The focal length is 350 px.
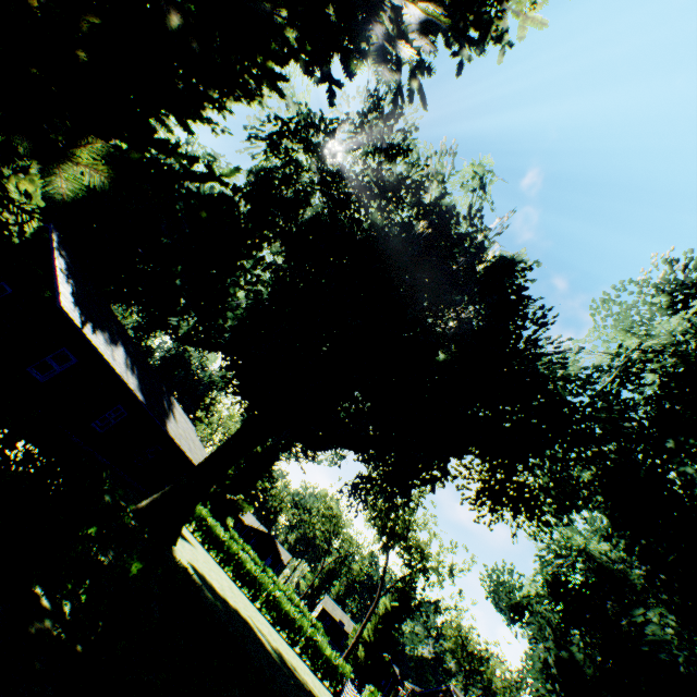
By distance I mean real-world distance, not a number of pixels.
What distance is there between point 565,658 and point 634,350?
20.0m

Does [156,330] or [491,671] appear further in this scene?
[491,671]

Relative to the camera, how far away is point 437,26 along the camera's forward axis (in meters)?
3.04

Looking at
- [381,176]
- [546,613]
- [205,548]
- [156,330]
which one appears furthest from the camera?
[156,330]

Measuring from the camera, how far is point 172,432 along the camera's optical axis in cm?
2288

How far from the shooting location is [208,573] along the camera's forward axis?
21.6m

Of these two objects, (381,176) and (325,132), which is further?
(381,176)

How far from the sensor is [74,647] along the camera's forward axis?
5.73 m

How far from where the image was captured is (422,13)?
3.02 metres

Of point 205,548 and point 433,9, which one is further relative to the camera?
point 205,548

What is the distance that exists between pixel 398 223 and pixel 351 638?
5738 centimetres

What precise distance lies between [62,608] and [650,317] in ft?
89.3

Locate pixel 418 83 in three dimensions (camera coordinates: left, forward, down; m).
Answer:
(-1.35, 6.69, -5.09)

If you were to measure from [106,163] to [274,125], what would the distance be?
15.4 m

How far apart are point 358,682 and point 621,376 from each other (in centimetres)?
5095

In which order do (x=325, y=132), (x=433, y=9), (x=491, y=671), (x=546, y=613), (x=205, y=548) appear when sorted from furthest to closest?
(x=491, y=671) → (x=205, y=548) → (x=546, y=613) → (x=325, y=132) → (x=433, y=9)

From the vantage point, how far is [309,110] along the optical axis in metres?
17.0

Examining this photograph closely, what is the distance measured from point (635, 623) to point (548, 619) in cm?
790

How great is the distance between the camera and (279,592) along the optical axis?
2917cm

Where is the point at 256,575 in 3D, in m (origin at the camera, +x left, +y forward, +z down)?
(7.76, 29.39, 19.15)

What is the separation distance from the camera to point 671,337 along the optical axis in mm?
17062

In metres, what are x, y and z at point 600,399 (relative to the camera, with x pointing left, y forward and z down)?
(-13.63, 18.84, 2.74)

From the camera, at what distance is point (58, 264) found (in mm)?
15367
